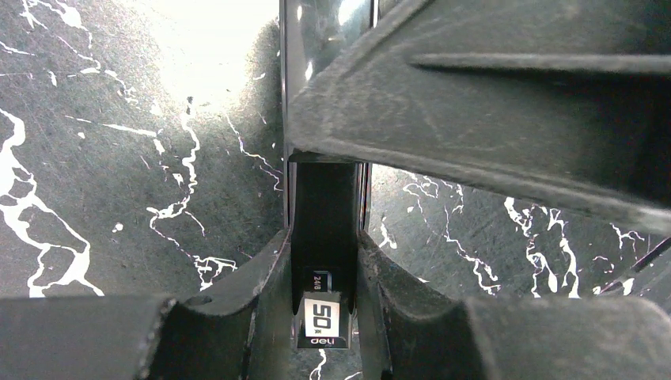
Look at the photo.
How distant is the spot at pixel (449, 322) from the spot at pixel (177, 217)?
[A] 13.7 centimetres
[B] 7.8 centimetres
-> A
Measure how much further back the spot at pixel (177, 217) is relative to the spot at pixel (449, 322).
[A] 84.7 centimetres
[B] 22.0 centimetres
[C] 11.2 centimetres
[D] 43.1 centimetres
-> C
The spot at pixel (532, 133) or the spot at pixel (263, 121), which one's closer?
[A] the spot at pixel (532, 133)
[B] the spot at pixel (263, 121)
-> A
How much further from the camera does the spot at pixel (272, 285) appear to be than the spot at pixel (228, 328)?
[A] 0.6 centimetres
[B] 2.0 centimetres
[C] 3.8 centimetres
[D] 1.1 centimetres
-> C
From where this photo was taken, how far away is the spot at pixel (134, 165)?
[A] 14.0 centimetres
[B] 6.7 centimetres
-> A
